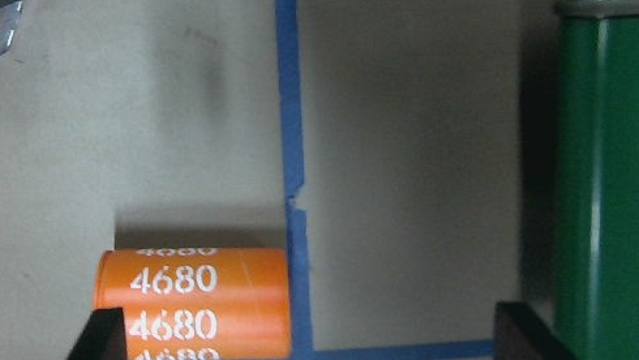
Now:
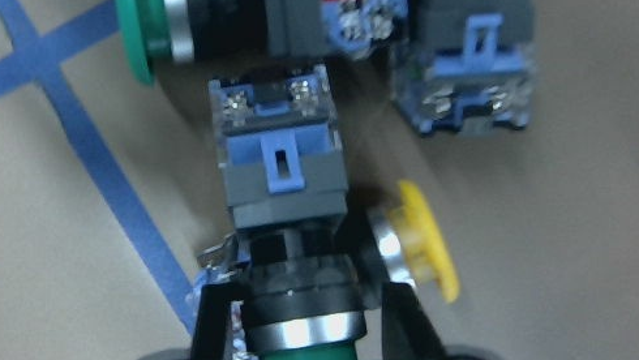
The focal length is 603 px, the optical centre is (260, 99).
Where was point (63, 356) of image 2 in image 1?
out of view
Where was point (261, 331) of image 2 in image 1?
out of view
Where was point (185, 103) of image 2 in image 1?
out of view
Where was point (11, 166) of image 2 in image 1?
out of view
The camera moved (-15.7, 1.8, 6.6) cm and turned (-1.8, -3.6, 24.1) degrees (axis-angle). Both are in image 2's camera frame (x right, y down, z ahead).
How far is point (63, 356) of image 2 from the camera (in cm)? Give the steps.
In image 1: out of view, so can't triangulate
Depth by eye ≈ 21.7 cm
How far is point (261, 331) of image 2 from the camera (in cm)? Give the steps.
In image 1: out of view, so can't triangulate
Depth by eye ≈ 14.5 cm
